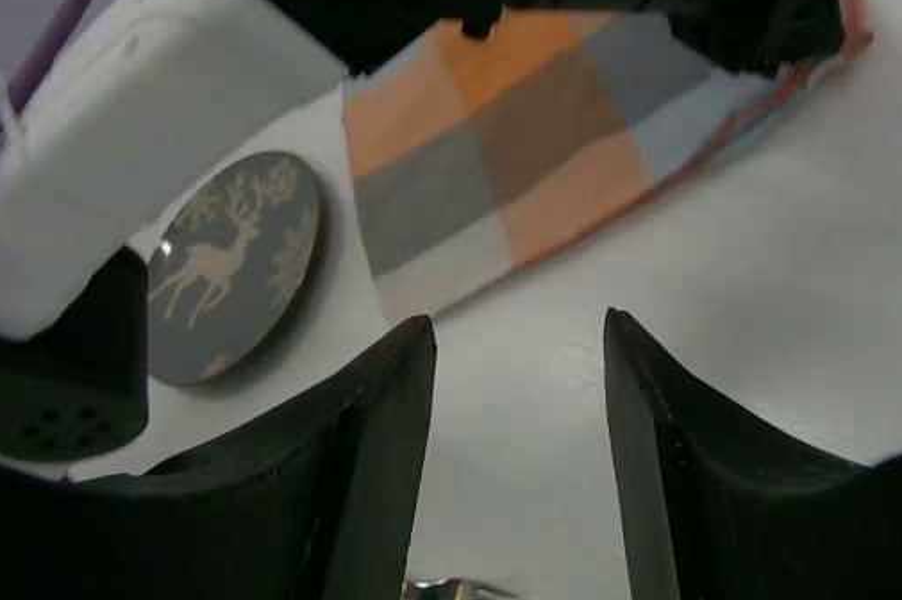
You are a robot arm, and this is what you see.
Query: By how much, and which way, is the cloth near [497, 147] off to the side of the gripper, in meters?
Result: left by 0.025 meters
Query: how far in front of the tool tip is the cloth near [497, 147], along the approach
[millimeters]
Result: 289 millimeters
